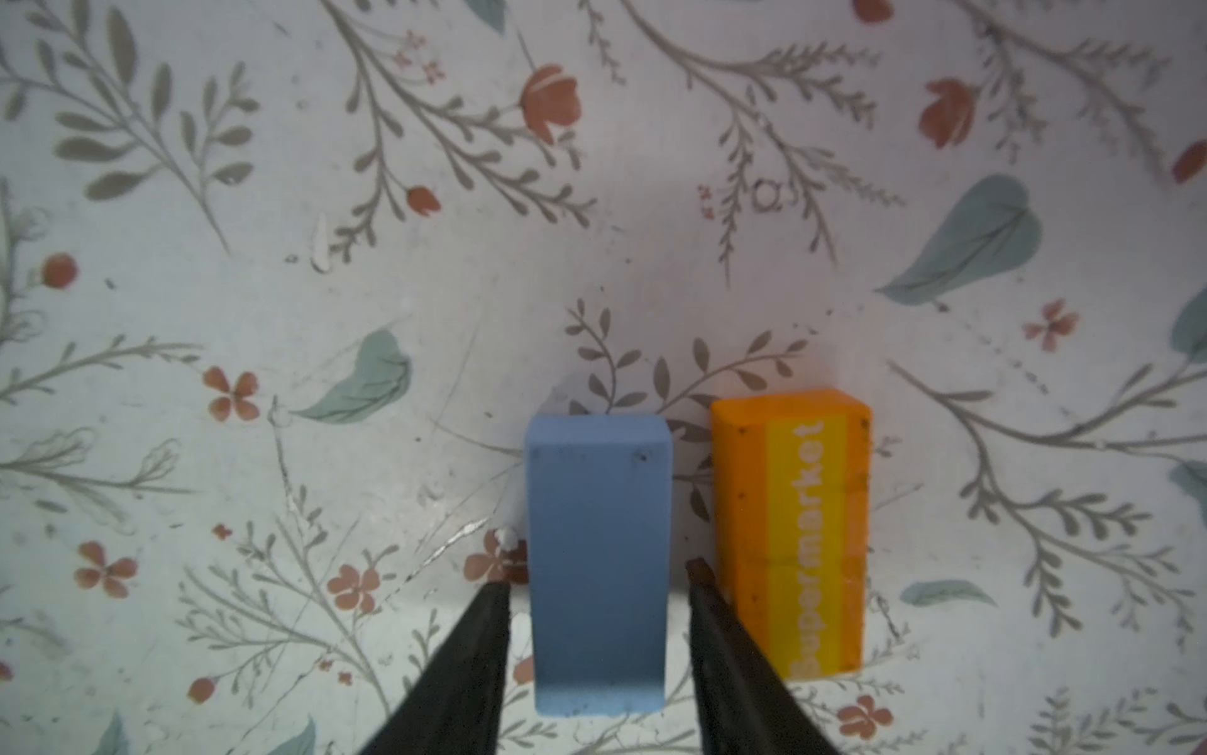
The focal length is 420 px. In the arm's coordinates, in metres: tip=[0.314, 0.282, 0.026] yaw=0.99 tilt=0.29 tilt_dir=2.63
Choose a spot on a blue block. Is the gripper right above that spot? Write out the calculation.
Blue block: at (597, 462)
Spot straight below the gripper: (595, 608)
Gap right in the picture ~ 0.001 m
Gap up in the picture ~ 0.035 m
Picture right, in the arm's axes = (cos(yaw), sin(yaw)) = (cos(0.99), sin(0.99)) = (0.549, 0.836)
Picture up, in the arm's axes = (-sin(yaw), cos(yaw)) = (-0.836, 0.549)
Move = gap right * picture right + gap up * picture up = 0.001 * (0.549, 0.836) + 0.035 * (-0.836, 0.549) = (-0.029, 0.020) m
Target = tip + move = (0.314, 0.282) + (-0.029, 0.020) = (0.285, 0.302) m
Distance to move = sqrt((-0.029)**2 + 0.020**2) = 0.035 m
Lined up (within 0.02 m)? 0.035 >= 0.02, so no
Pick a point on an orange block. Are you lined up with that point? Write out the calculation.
Orange block: at (794, 441)
Spot straight below the gripper: (595, 608)
Gap right in the picture ~ 0.038 m
Gap up in the picture ~ 0.039 m
Picture right, in the arm's axes = (cos(yaw), sin(yaw)) = (cos(0.99), sin(0.99)) = (0.549, 0.836)
Picture up, in the arm's axes = (-sin(yaw), cos(yaw)) = (-0.836, 0.549)
Move = gap right * picture right + gap up * picture up = 0.038 * (0.549, 0.836) + 0.039 * (-0.836, 0.549) = (-0.012, 0.053) m
Target = tip + move = (0.314, 0.282) + (-0.012, 0.053) = (0.302, 0.335) m
Distance to move = sqrt((-0.012)**2 + 0.053**2) = 0.054 m
Lined up (within 0.02 m)? 0.054 >= 0.02, so no
